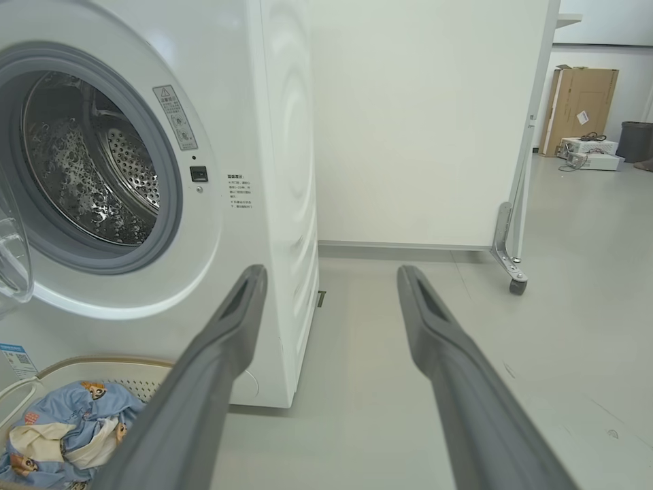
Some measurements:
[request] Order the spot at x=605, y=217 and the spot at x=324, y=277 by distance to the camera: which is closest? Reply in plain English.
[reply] Looking at the spot at x=605, y=217 and the spot at x=324, y=277, what sits nearer the lens is the spot at x=324, y=277.
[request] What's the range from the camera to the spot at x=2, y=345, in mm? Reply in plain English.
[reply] In camera coordinates, the spot at x=2, y=345 has a depth of 594 mm.
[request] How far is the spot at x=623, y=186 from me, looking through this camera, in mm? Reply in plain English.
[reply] The spot at x=623, y=186 appears at a camera distance of 1929 mm.
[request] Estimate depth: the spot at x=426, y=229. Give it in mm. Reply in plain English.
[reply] The photo places the spot at x=426, y=229 at a depth of 1083 mm.
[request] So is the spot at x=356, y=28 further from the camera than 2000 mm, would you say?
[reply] no
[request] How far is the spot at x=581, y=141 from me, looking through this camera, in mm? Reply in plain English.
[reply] From the look of it, the spot at x=581, y=141 is 2412 mm from the camera.
